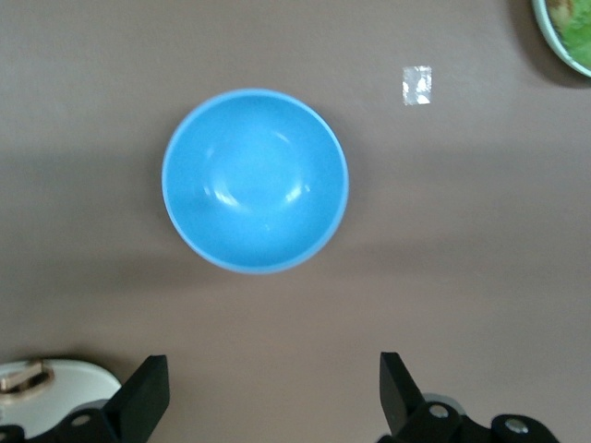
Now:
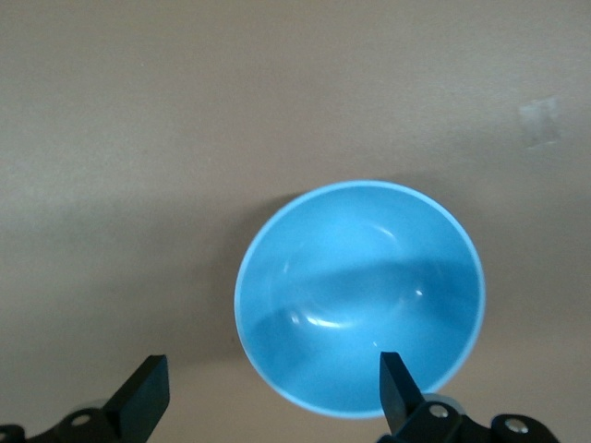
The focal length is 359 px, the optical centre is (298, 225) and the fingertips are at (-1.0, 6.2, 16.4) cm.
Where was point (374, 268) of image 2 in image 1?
[273, 167]
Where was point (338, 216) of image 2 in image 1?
[252, 119]
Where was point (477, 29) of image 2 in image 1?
[384, 2]
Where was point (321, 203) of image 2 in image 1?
[240, 104]
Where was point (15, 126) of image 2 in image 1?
out of view
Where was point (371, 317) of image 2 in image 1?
[266, 206]
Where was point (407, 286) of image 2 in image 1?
[295, 187]
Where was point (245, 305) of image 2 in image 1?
[171, 178]
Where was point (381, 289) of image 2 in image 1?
[276, 185]
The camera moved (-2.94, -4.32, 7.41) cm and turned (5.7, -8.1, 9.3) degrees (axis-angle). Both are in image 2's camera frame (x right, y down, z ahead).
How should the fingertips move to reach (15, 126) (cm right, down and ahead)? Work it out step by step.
In image 1: out of view, so can't triangulate
Estimated depth ≈ 22.5 cm
Right of the camera ≈ -18.0 cm
Down from the camera ≈ -6.3 cm
Offset = (right, down, depth) - fingertips = (-18.0, -6.3, 22.5) - (-1.0, 6.2, 16.4) = (-17.0, -12.5, 6.1) cm
Between the fingers? no
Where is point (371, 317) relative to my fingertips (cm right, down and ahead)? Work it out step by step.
In image 1: (266, 206)
Lens distortion: small
Corrected for the turn = (266, 206) rotated by (-5.7, 8.1, -9.3) degrees = (317, 243)
Shift in y = 243 - 317 = -74 px
Pixels from centre = 243 - 225 = 18 px
Depth = (focal length × move down - pixels from centre × move ahead) / shift = (359 × (-4.32) - 18 × 7.41) / (-74) = (-1550.88 - 133.38) / (-74) = -1684.26 / (-74) = 22.8 cm
Right of the camera = (x - centre x) × depth / focal length = (371 - 298) × 22.8 / 359 = 4.6 cm
Down from the camera = (y - centre y) × depth / focal length = (317 - 225) × 22.8 / 359 = 5.8 cm
Offset = (right, down, depth) - fingertips = (4.6, 5.8, 22.8) - (-1.0, 6.2, 16.4) = (5.6, -0.4, 6.4) cm
Between the fingers? no
